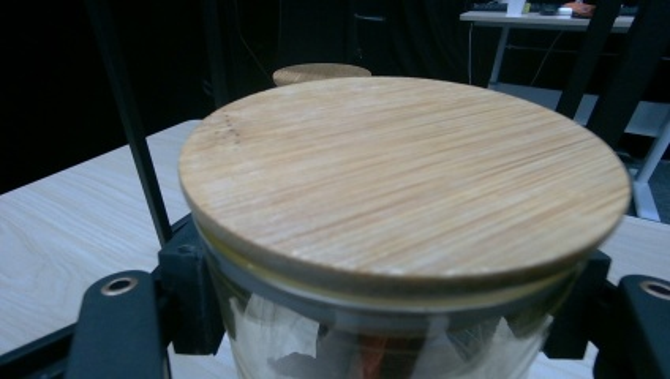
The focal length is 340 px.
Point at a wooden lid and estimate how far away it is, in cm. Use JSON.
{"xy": [398, 185], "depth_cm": 5.6}
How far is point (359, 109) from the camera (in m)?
0.083
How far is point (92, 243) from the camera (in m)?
0.341
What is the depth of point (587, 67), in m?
0.191
